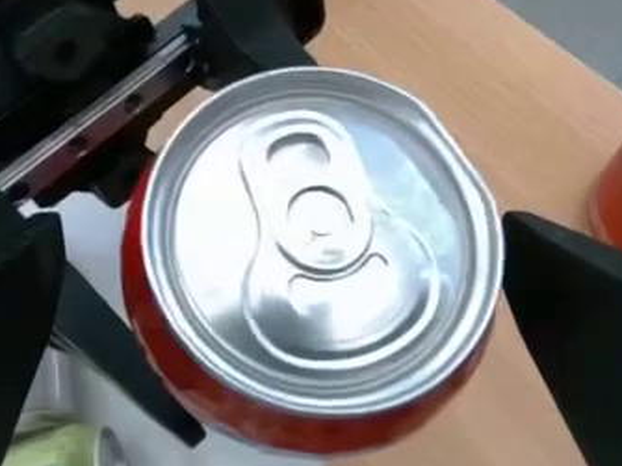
Input: A robot must accept the correct claim about distance to the camera. Which does it accept: the silver-and-red can at (312, 257) is nearer or the green can at (73, 453) is nearer?
Output: The silver-and-red can is nearer.
Input: If the items were listed from top to bottom as they appear in the image, would the green can at (73, 453) come before the silver-and-red can at (312, 257)?
Output: No.
Input: Would the left-right distance between the green can at (73, 453) and the silver-and-red can at (312, 257) start shrinking if the green can at (73, 453) rolled toward the right of the picture?
Output: Yes.
Input: From which side of the photo should a sideways-moving cover start so that the silver-and-red can at (312, 257) stays visible longer than the green can at (73, 453), left or right?
Output: Left.
